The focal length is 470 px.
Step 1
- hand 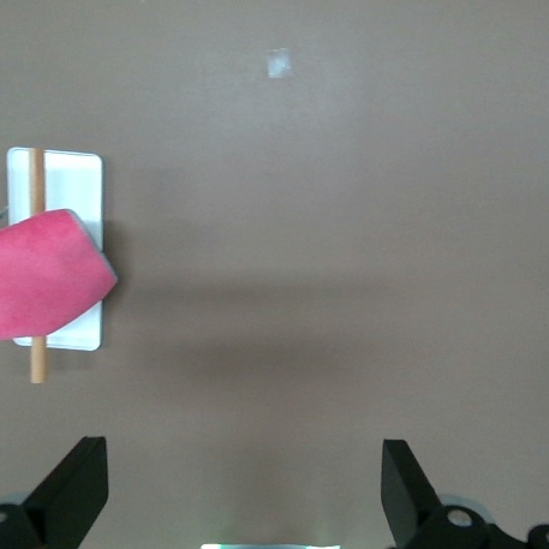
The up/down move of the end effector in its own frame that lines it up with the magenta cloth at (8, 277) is 0.034 m up.
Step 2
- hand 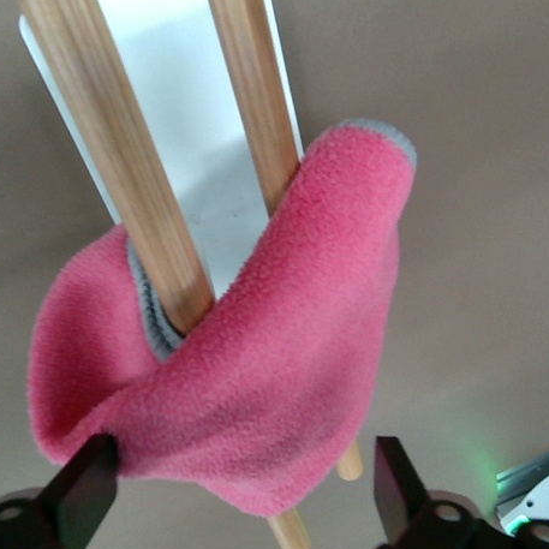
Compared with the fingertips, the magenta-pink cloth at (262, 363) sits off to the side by 0.006 m right.
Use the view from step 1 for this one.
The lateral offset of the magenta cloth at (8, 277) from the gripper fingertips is 0.240 m left.
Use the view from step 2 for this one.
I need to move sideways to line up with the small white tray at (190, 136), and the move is 0.033 m left.
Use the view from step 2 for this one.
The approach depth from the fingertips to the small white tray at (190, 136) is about 0.081 m.
